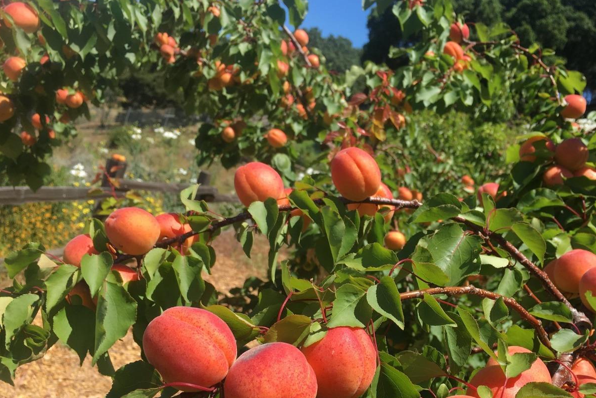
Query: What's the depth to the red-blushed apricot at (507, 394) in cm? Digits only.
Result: 35.7
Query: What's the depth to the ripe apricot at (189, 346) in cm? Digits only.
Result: 32.7
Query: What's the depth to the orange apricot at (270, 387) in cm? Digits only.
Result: 31.8
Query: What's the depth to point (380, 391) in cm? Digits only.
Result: 36.1
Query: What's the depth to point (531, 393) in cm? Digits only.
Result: 32.3
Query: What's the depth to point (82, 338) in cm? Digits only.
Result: 46.1
